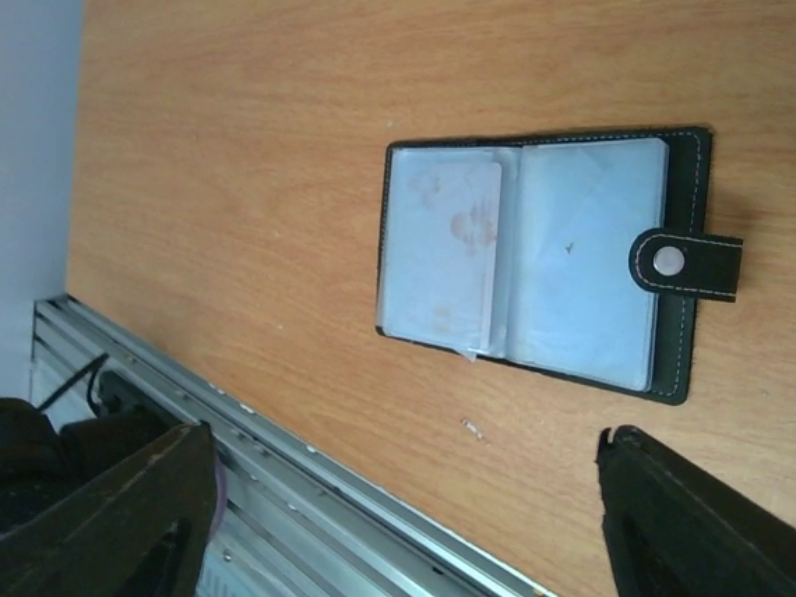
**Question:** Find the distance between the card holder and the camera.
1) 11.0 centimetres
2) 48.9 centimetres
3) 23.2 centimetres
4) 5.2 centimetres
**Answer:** 3) 23.2 centimetres

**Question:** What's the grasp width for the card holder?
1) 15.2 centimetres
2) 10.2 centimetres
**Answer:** 2) 10.2 centimetres

